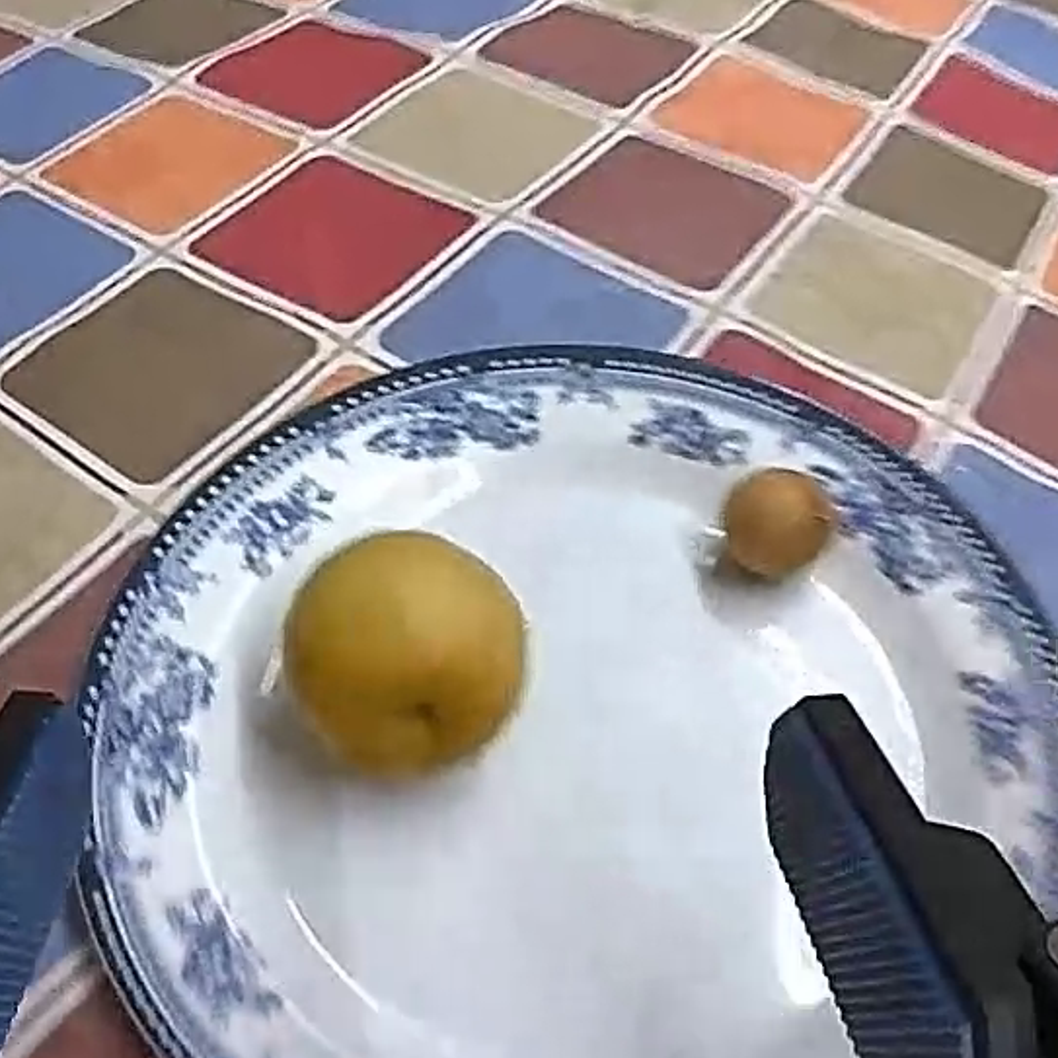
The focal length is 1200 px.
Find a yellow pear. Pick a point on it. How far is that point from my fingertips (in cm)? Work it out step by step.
Where the fingertips would meet: pixel (425, 718), depth ≈ 13.1 cm
Yellow pear: pixel (402, 649), depth ≈ 21.7 cm
Forward = object depth - fingertip depth = 21.7 - 13.1 = 8.6 cm
Right of the fingertips ≈ -0.4 cm
Down from the fingertips ≈ 1.0 cm
Distance = sqrt(forward^2 + right^2 + down^2) = sqrt(8.6^2 + (-0.4)^2 + 1.0^2) = 8.7 cm
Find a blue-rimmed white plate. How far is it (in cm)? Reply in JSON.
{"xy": [521, 1002], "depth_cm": 20.5}
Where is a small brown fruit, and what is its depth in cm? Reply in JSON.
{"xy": [782, 519], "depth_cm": 26.3}
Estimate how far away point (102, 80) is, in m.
0.45
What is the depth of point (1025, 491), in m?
0.30
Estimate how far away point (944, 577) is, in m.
0.26
